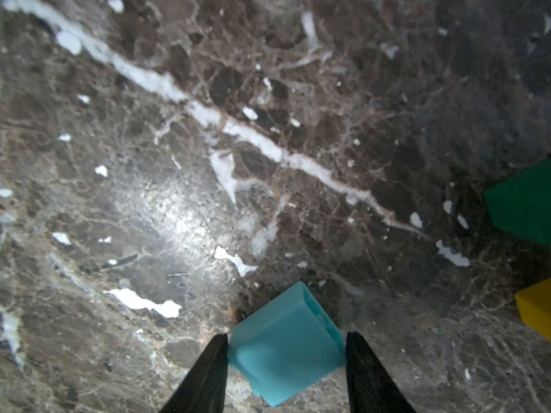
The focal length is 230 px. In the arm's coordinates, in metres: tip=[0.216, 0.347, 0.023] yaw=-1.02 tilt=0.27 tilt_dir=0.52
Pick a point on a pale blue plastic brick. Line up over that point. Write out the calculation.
Pale blue plastic brick: at (294, 364)
Going straight down, the gripper lands at: (284, 344)
Gap right in the image ≈ 0.003 m
Gap up in the image ≈ -0.002 m
Image right, in the arm's axes = (cos(yaw), sin(yaw)) = (cos(-1.02), sin(-1.02)) = (0.523, -0.852)
Image up, in the arm's axes = (-sin(yaw), cos(yaw)) = (0.852, 0.523)
Move = gap right * image right + gap up * image up = 0.003 * (0.523, -0.852) + (-0.002) * (0.852, 0.523) = (0.000, -0.004) m
Goal = tip + move = (0.216, 0.347) + (0.000, -0.004) = (0.216, 0.343) m
Length of the move = sqrt(0.000^2 + (-0.004)^2) = 0.004 m
Lined up before the move (within 0.02 m)? 0.004 < 0.02, so yes
